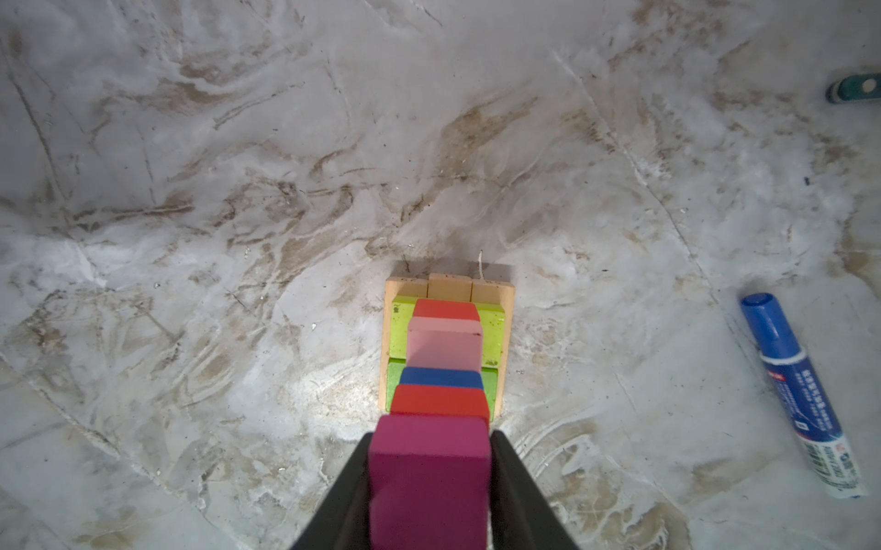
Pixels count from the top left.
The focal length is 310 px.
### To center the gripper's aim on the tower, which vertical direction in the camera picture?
up

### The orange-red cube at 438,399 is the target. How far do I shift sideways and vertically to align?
3 millimetres right and 10 millimetres up

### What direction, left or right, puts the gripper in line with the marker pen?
right

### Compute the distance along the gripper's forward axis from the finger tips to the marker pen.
~63 millimetres

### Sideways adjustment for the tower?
5 millimetres right

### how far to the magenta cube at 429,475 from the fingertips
~18 millimetres

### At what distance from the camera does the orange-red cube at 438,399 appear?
~98 millimetres

